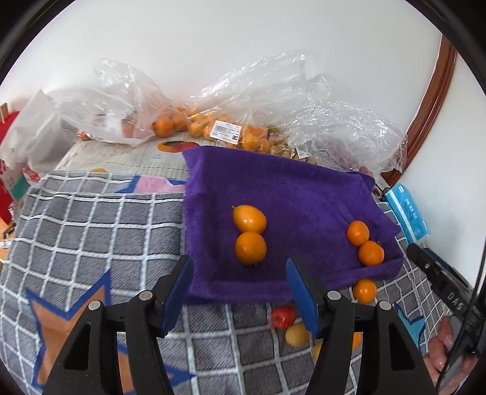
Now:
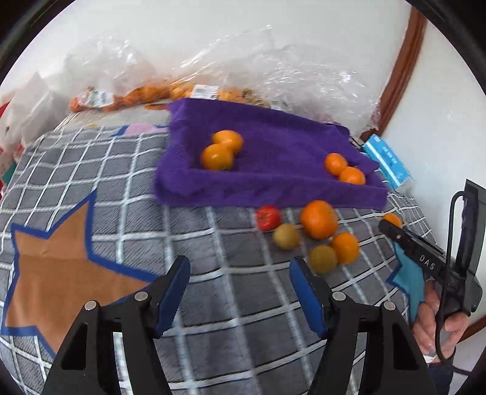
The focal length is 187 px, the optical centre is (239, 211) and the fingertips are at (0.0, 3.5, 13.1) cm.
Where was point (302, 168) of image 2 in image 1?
[324, 246]
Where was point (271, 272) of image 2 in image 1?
[278, 363]
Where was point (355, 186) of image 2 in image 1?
[373, 268]
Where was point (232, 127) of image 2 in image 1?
[255, 189]
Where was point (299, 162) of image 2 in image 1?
[322, 233]
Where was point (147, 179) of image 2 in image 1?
[164, 270]
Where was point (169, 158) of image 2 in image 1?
[189, 267]
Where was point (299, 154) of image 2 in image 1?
[323, 222]
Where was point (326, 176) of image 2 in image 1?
[346, 258]
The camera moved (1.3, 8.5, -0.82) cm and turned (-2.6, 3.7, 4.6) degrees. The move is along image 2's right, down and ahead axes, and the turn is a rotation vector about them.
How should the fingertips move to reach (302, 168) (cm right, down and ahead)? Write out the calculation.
Same point in image 1: (324, 246)
Lens distortion: small
Without the rotation = (324, 246) rotated by (2.6, -3.7, -4.6) degrees = (311, 230)
Parallax in y = 230 - 168 = 62 px
Pixels from centre = 230 - 211 = 19 px
Depth = (focal length * move down - pixels from centre * move ahead) / parallax = (187 * 8.5 - 19 * (-0.82)) / 62 = (1589.5 - (-15.58)) / 62 = 1605.08 / 62 = 25.9 cm
Right of the camera ~ 9.3 cm
Down from the camera ~ -6.3 cm
From the fingertips = (right, down, depth) - fingertips = (9.3, -6.3, 25.9) - (0.0, 3.5, 13.1) = (9.3, -9.8, 12.8) cm
Between the fingers? no
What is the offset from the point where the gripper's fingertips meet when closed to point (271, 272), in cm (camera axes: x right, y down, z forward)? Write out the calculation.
Same point in image 1: (278, 363)
Lens distortion: too large to triangulate
Depth ~ 14.5 cm
Right of the camera ~ 2.6 cm
Down from the camera ~ 5.0 cm
From the fingertips = (right, down, depth) - fingertips = (2.6, 5.0, 14.5) - (0.0, 3.5, 13.1) = (2.6, 1.5, 1.4) cm
Between the fingers? maybe
